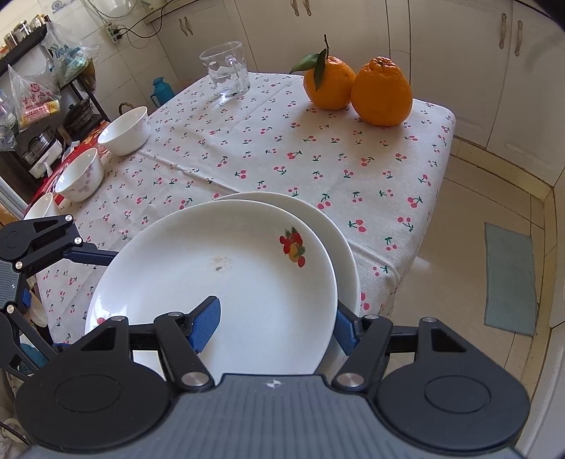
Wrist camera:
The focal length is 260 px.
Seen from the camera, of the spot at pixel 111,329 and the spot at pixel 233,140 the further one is the spot at pixel 233,140.
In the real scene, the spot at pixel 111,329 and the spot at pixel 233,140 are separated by 0.325 meters, point to point.
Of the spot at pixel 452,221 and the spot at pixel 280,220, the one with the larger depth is the spot at pixel 452,221.
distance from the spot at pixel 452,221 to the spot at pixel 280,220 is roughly 0.888 meters
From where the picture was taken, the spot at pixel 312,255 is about 0.153 meters away.
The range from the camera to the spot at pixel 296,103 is 0.375 meters.
